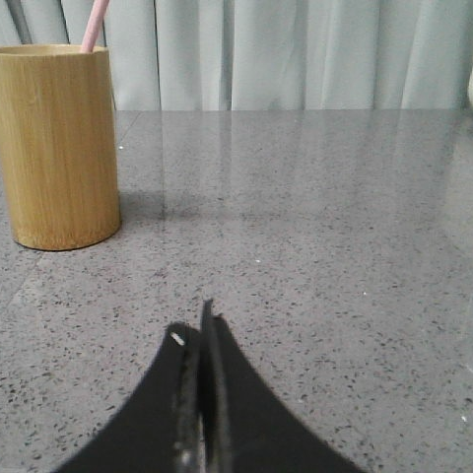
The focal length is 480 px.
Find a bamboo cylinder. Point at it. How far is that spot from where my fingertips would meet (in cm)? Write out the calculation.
Where the fingertips would meet: at (201, 358), depth ≈ 11.7 cm
Bamboo cylinder: at (48, 91), depth ≈ 29.6 cm
Ahead = object depth − fingertip depth = 29.6 − 11.7 = 17.9 cm
Right of the fingertips ≈ -8.8 cm
Down from the fingertips ≈ -11.3 cm
Straight-line distance = √(ahead² + right² + down²) = √(17.9² + (-8.8)² + (-11.3)²) = 22.9 cm
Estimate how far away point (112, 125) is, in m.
0.344
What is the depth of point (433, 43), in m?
0.677
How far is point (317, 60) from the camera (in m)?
0.705
